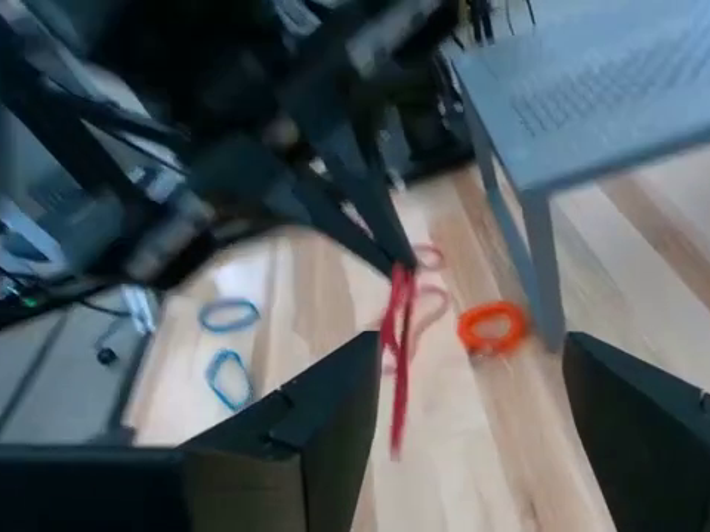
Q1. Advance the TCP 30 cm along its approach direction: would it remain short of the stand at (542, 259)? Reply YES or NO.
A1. NO

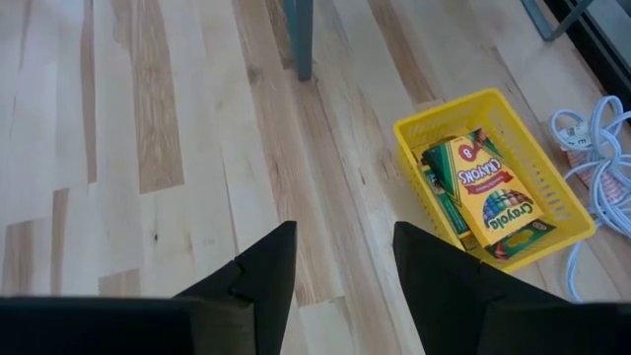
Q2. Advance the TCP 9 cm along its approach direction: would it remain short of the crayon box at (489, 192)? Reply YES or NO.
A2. YES

